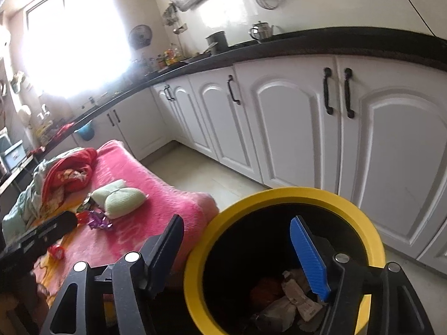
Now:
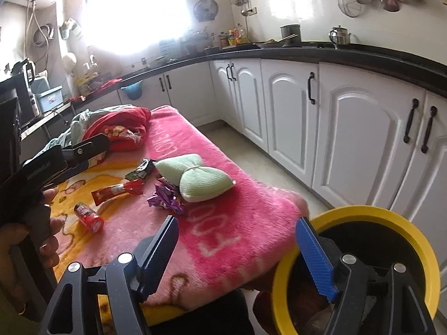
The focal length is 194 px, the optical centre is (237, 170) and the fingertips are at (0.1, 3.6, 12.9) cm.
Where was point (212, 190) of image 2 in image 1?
[125, 206]
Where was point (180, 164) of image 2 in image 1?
[105, 191]
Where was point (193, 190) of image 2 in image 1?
[110, 208]
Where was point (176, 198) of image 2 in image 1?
[105, 218]
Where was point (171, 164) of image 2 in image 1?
[100, 192]
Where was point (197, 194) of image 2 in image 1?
[114, 211]
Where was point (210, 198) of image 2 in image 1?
[128, 212]
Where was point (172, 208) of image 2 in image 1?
[105, 227]
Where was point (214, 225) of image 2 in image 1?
[132, 233]
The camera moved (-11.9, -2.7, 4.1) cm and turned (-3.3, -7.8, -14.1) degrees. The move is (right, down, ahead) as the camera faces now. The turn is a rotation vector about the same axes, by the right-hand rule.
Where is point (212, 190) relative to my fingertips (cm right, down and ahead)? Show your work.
In image 1: (125, 206)
Lens distortion: too large to triangulate
Depth by eye ≈ 26.8 cm
Right of the camera = (x − centre x) × depth ÷ focal length = (212 − 237) × 26.8 ÷ 194 = -3.5 cm
Down from the camera = (y − centre y) × depth ÷ focal length = (190 − 170) × 26.8 ÷ 194 = 2.8 cm
From the fingertips = (right, down, depth) − fingertips = (-3.5, 2.8, 26.8) − (0.1, 3.6, 12.9) = (-3.6, -0.8, 13.9) cm
Would the fingertips close on that exact spot? no
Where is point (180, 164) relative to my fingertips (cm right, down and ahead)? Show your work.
In image 1: (105, 191)
Lens distortion: too large to triangulate
Depth by eye ≈ 30.4 cm
Right of the camera ≈ -9.3 cm
Down from the camera ≈ -1.0 cm
From the fingertips = (right, down, depth) − fingertips = (-9.3, -1.0, 30.4) − (0.1, 3.6, 12.9) = (-9.4, -4.6, 17.5) cm
Would the fingertips close on that exact spot? no
